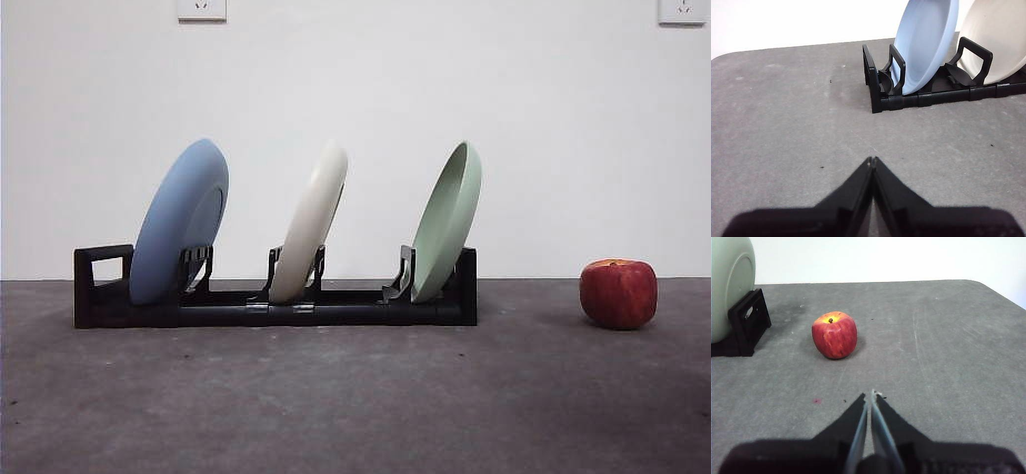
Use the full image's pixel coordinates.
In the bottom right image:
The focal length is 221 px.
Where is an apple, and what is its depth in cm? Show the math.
Pixel: (834, 335)
Edge pixels: (830, 312), (839, 358)
Span in the image = sqrt((839 - 830)**2 + (358 - 312)**2) = 47 px
True span ~ 7.7 cm
Depth = focal length * true span / span in the image = 221 * 7.7 / 47 = 36.2 cm
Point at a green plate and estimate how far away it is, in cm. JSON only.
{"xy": [730, 286], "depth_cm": 32.6}
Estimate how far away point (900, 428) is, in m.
0.088
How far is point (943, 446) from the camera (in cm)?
5.7
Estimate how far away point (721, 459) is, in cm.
22.3
